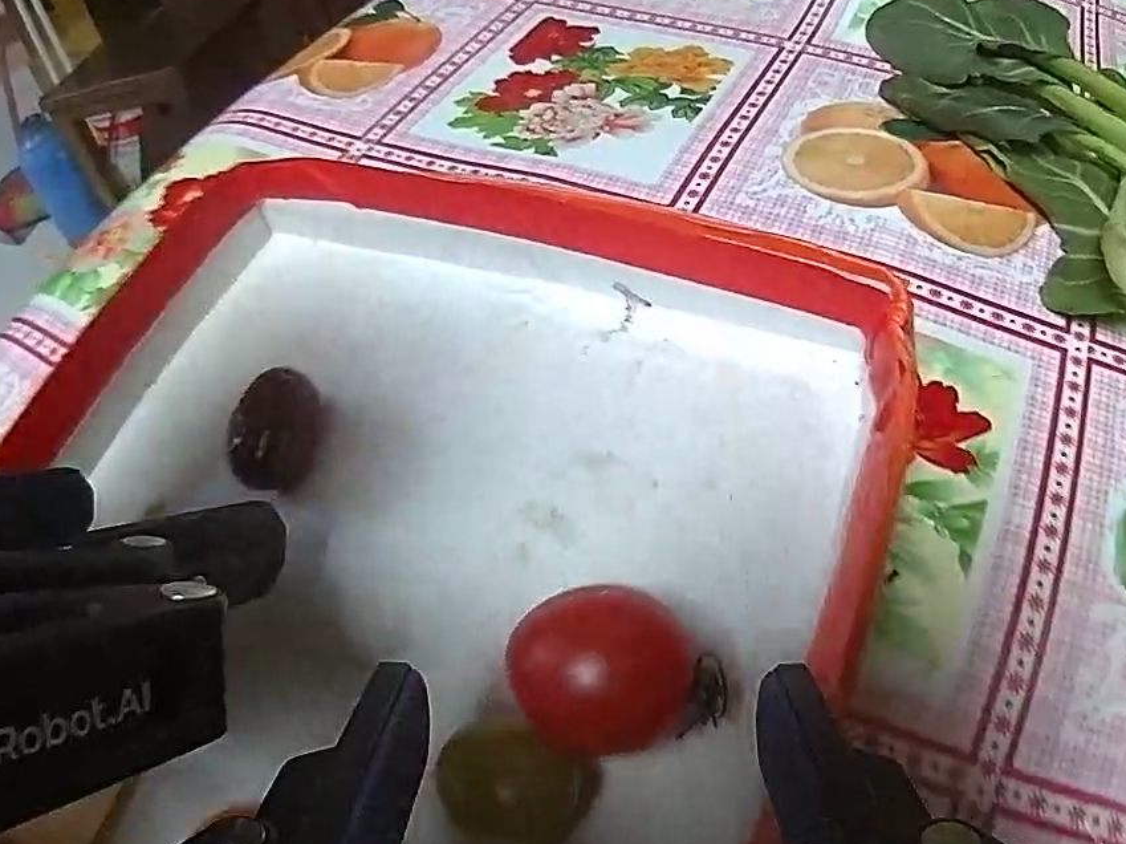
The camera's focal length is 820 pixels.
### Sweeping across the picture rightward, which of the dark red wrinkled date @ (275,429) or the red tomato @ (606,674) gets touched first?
The dark red wrinkled date

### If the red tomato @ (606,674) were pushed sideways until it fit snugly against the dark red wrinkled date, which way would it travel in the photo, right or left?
Left

